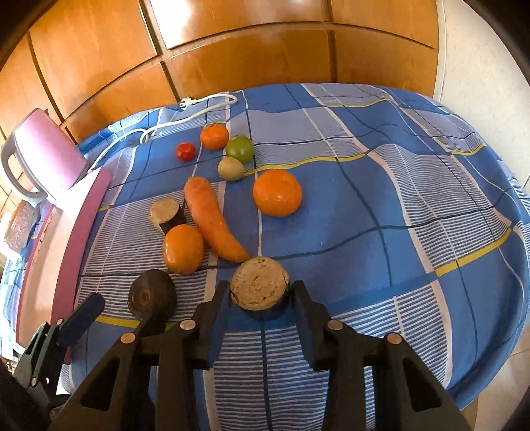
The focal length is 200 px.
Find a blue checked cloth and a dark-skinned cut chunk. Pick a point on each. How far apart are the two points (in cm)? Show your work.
Blue checked cloth: at (397, 206), depth ≈ 14.5 cm
Dark-skinned cut chunk: at (259, 287), depth ≈ 11.0 cm
Difference in the image plane ≈ 12.9 cm
Depth difference = 14.5 - 11.0 = 3.5 cm
Distance = √(difference in the image plane² + depth difference²) = √(12.9² + 3.5²) = 13.4 cm
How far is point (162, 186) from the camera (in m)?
0.233
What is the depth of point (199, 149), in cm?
26.9
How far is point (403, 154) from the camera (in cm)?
18.2
